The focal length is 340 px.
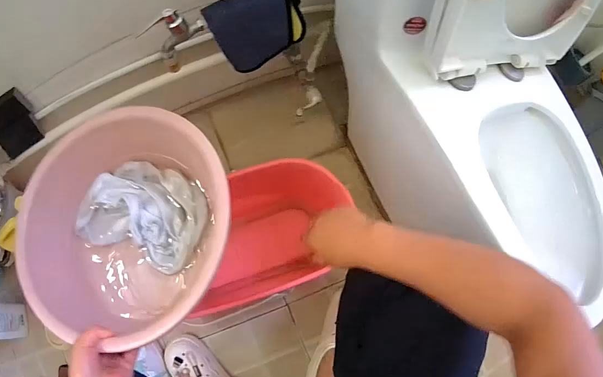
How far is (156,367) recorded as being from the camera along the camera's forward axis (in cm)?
60.6

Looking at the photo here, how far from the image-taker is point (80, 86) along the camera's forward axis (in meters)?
0.53

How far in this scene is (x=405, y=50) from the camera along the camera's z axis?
1.502ft

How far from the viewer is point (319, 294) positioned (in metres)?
0.74

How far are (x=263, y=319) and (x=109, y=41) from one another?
2.165ft

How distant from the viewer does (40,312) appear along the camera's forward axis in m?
0.30

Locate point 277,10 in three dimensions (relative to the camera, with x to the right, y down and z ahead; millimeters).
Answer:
(-32, -275, 467)

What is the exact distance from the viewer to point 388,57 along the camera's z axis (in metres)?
0.47

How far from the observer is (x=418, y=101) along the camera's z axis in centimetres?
45.3

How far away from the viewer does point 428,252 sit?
31.6cm

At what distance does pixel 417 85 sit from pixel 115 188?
473mm

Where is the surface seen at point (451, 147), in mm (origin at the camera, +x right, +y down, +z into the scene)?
(206, -60, 431)

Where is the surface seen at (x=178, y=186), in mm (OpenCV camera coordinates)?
(-176, -6, 463)

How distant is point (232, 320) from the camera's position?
68.6cm
